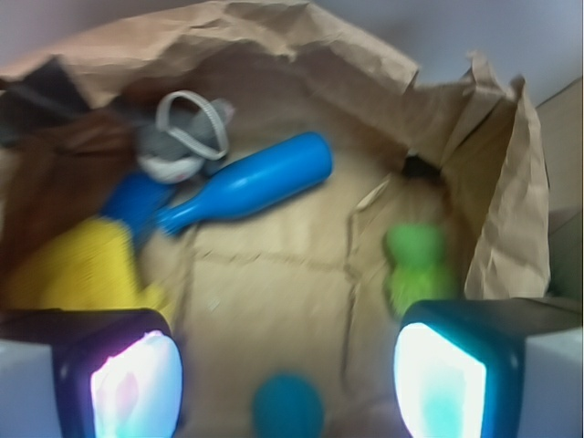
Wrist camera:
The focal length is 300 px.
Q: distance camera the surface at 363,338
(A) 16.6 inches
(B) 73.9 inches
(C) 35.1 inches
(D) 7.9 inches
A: D
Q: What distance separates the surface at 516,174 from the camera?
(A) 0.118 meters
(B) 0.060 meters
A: A
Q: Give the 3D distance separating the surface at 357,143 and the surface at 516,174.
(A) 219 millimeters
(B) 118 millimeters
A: B
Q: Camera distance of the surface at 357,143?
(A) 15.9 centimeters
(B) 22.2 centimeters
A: B
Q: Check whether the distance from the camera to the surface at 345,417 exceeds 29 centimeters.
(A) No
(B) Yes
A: A
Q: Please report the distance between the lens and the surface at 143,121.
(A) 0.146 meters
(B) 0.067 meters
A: A
